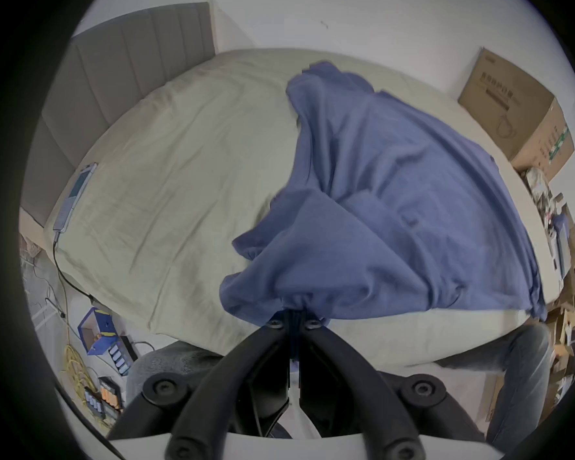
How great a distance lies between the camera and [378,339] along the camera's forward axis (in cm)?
12.3

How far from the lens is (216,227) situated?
0.16 metres

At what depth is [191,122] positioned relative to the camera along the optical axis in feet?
0.83

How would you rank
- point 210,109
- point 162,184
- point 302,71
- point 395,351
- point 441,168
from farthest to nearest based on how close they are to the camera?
point 302,71 > point 210,109 > point 441,168 > point 162,184 > point 395,351

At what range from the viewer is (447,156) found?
0.26m

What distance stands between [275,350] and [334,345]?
0.03m

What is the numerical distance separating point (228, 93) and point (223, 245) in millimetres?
340

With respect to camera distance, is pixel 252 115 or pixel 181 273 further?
pixel 252 115

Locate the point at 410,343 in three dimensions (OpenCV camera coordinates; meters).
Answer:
(0.108, 0.101, 0.118)

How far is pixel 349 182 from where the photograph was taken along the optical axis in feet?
0.63

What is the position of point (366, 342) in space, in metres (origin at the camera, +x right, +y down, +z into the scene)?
(0.064, 0.092, 0.123)

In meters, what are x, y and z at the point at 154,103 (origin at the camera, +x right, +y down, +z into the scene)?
(-0.348, -0.328, 0.323)

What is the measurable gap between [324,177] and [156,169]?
0.722ft

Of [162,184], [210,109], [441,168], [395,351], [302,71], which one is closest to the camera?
[395,351]

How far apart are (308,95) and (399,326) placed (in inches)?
14.18

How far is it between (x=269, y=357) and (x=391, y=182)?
0.22 m

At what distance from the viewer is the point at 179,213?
16.9cm

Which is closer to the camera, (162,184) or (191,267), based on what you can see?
(191,267)

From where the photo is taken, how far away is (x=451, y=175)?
223 millimetres

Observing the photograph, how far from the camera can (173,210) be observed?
171 mm

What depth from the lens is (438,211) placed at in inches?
7.09

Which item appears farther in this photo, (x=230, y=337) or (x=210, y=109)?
(x=210, y=109)

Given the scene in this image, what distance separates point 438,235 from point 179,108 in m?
0.49
